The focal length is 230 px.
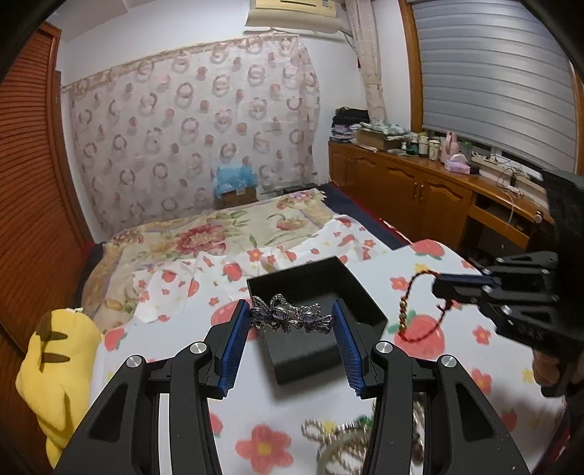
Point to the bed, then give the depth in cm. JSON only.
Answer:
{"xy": [438, 263], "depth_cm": 36.1}

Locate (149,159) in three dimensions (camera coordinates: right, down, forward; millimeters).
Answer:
(-1214, -764, 1525)

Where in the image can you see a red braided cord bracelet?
(416, 311)

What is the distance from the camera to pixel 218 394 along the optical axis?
0.063 meters

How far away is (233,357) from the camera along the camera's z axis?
0.271ft

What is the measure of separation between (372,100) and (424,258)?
1.943 metres

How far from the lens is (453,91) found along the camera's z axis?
1053mm

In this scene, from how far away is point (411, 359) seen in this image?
71mm

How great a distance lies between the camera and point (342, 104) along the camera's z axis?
1.911 m

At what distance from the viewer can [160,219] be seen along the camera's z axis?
182.1 cm

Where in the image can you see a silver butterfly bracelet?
[289,317]

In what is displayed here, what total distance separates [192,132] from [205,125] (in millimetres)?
123

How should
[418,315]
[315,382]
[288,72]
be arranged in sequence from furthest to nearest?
[288,72], [418,315], [315,382]

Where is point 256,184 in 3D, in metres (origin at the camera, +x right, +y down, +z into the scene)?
(-0.310, -0.566, 1.918)

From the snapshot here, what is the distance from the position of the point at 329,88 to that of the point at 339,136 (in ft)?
1.719

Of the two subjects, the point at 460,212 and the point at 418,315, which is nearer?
the point at 418,315

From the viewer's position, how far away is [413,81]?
50.46 inches

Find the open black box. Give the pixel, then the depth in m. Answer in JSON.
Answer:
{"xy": [345, 287], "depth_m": 0.291}

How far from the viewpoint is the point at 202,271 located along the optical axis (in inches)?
28.44

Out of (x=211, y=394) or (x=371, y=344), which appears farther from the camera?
(x=371, y=344)

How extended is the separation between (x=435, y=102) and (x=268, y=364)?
2.054 metres
